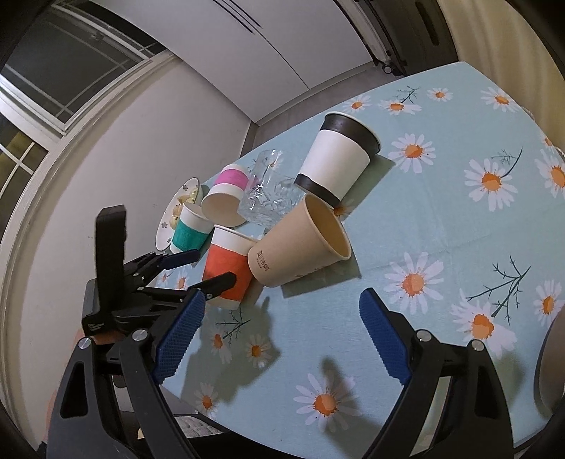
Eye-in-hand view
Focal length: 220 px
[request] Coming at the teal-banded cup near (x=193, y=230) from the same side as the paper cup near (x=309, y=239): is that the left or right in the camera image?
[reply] Right
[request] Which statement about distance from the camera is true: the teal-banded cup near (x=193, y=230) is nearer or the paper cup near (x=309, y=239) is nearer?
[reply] The paper cup is nearer
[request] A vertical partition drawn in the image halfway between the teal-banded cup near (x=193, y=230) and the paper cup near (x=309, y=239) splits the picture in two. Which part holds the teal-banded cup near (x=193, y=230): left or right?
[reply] Left
